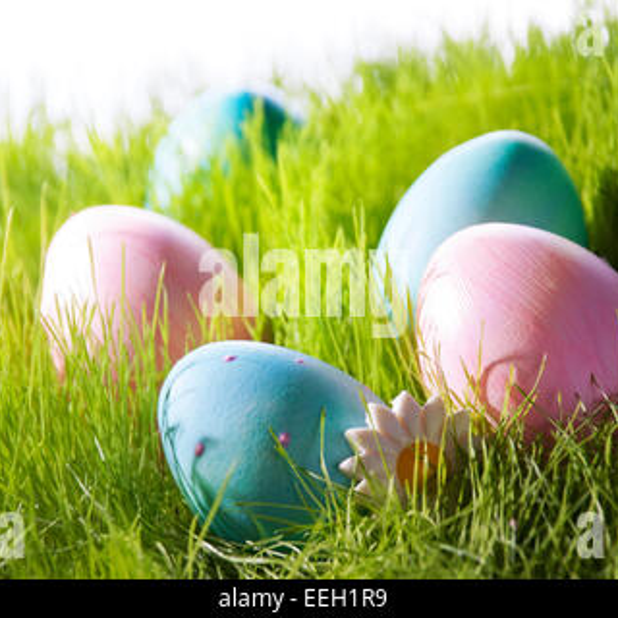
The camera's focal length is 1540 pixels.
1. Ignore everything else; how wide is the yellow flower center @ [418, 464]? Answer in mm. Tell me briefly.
To fit around the yellow flower center @ [418, 464], the fingers should spread 11 millimeters.
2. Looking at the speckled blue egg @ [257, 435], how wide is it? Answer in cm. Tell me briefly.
For the speckled blue egg @ [257, 435], the width is 4.3 centimeters.
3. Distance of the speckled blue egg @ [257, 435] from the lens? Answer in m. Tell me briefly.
Seen from the camera, the speckled blue egg @ [257, 435] lies at a depth of 0.325 meters.
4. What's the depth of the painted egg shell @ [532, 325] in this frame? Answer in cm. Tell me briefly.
The range from the camera to the painted egg shell @ [532, 325] is 34.1 centimeters.
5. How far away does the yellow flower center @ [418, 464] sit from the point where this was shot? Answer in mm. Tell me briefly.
Relative to the camera, the yellow flower center @ [418, 464] sits at a depth of 329 millimeters.
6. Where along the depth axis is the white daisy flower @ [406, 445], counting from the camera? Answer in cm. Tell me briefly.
Along the camera's viewing axis, the white daisy flower @ [406, 445] is 32.7 centimeters out.
